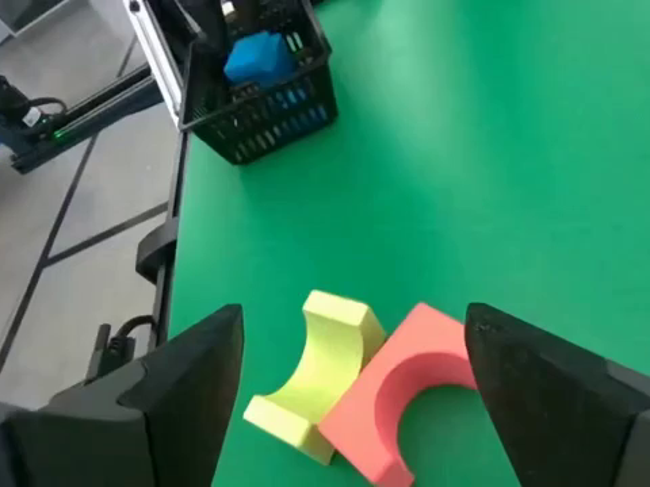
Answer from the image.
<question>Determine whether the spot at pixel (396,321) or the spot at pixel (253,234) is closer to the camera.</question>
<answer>The spot at pixel (396,321).</answer>
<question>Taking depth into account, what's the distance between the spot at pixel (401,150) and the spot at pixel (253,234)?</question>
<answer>0.105 m.</answer>
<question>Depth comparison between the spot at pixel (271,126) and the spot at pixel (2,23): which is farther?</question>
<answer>The spot at pixel (2,23).</answer>
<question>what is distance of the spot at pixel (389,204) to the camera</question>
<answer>0.247 m.</answer>
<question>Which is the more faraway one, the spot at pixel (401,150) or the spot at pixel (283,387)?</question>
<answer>The spot at pixel (401,150).</answer>
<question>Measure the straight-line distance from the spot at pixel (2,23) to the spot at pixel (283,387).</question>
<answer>5.689 m.</answer>
